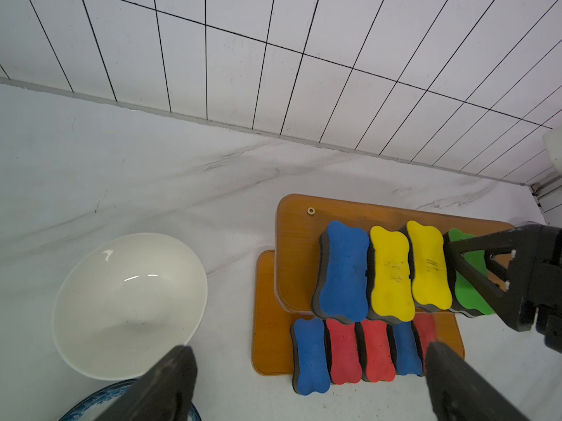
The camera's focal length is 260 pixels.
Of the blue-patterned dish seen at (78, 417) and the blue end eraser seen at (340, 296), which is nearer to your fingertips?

The blue end eraser

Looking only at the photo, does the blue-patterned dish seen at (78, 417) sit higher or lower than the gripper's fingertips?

Lower

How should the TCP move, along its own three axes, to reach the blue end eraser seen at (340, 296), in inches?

Right: 1.1in, then down: 1.9in, then forward: 3.0in

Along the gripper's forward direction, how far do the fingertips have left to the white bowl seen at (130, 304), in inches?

5.4in

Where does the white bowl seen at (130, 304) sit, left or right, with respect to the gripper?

Left

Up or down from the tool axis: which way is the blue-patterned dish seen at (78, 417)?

Down

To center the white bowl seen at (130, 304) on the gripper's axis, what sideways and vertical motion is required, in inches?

Left: 7.0in, then down: 4.7in

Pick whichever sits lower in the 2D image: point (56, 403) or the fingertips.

Point (56, 403)

